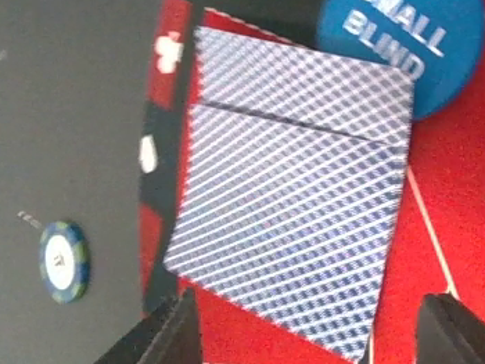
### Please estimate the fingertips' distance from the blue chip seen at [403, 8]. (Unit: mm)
86 mm

